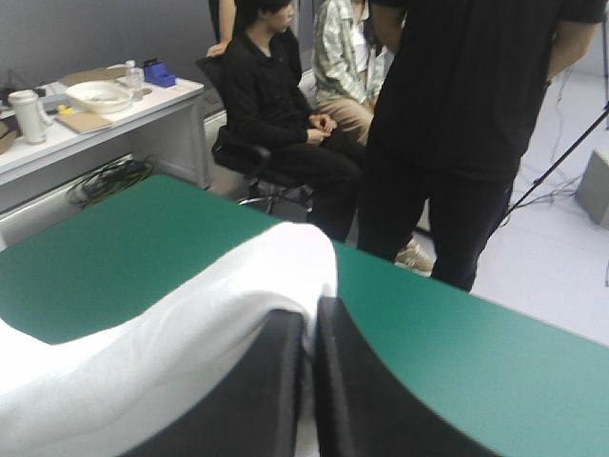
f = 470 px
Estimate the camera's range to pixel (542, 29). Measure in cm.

Its depth is about 99.8 cm.

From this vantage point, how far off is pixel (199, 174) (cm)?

Depth: 262.2 cm.

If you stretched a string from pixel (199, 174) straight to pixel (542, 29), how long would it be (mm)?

Somewhere around 1962 mm.

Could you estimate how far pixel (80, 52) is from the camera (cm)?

Roughly 228.2 cm from the viewpoint.

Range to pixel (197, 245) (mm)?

939 mm from the camera.

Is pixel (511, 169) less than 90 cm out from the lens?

nope

